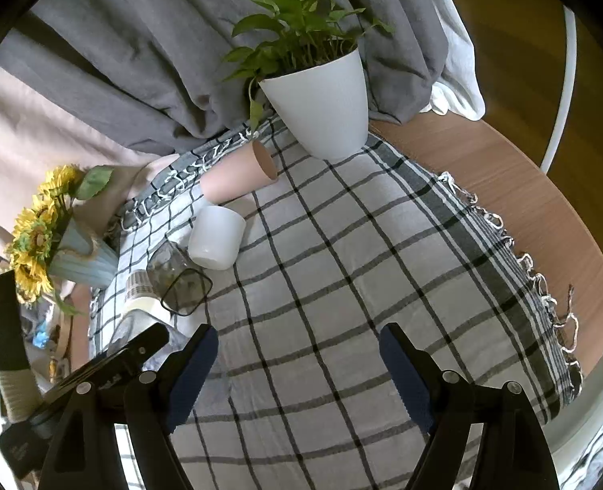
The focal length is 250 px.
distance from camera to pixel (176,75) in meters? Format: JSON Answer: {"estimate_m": 0.319}
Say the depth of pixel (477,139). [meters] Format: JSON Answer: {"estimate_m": 0.286}
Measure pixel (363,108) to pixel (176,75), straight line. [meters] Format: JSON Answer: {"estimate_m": 0.327}
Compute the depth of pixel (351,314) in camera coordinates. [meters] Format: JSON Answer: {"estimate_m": 0.230}
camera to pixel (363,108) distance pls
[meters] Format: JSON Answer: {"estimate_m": 0.293}
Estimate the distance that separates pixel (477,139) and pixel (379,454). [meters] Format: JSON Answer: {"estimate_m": 0.430}
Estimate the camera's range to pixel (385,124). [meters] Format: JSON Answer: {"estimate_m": 0.362}
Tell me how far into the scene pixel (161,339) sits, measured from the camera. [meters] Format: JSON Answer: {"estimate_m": 0.148}
